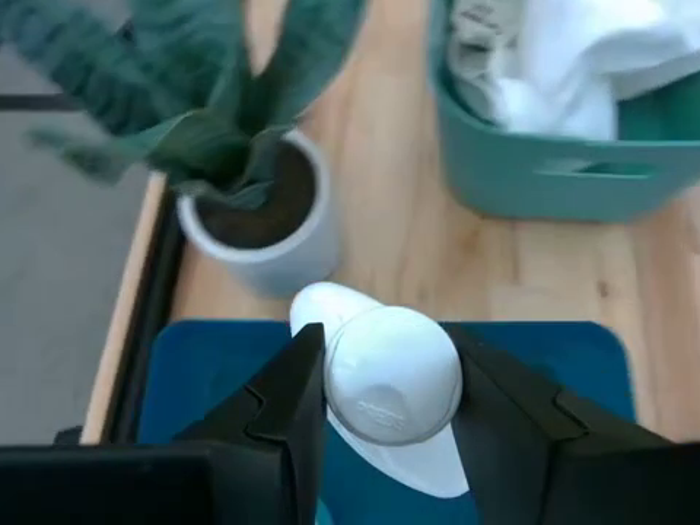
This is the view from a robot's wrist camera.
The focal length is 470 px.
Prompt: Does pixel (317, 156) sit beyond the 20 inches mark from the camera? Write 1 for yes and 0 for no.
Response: 0

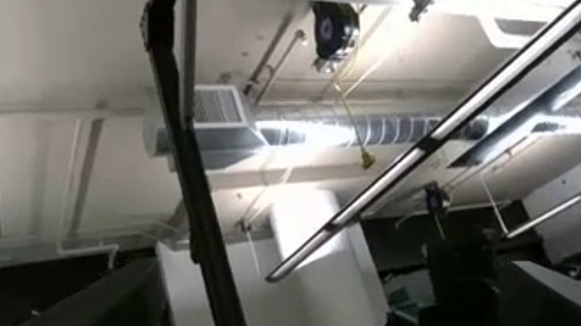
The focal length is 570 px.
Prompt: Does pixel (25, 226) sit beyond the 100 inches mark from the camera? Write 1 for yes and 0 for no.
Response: 1

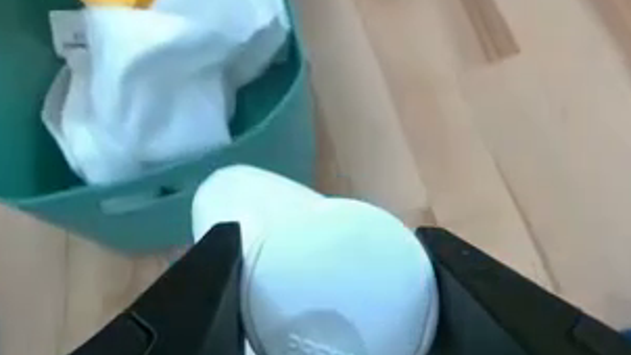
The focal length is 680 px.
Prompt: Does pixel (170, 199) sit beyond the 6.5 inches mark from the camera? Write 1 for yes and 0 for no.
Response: 1

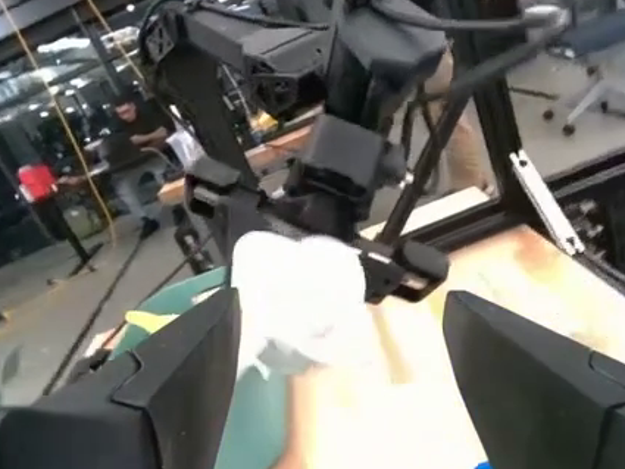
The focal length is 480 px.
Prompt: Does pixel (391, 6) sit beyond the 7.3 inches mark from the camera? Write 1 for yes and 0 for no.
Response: 1

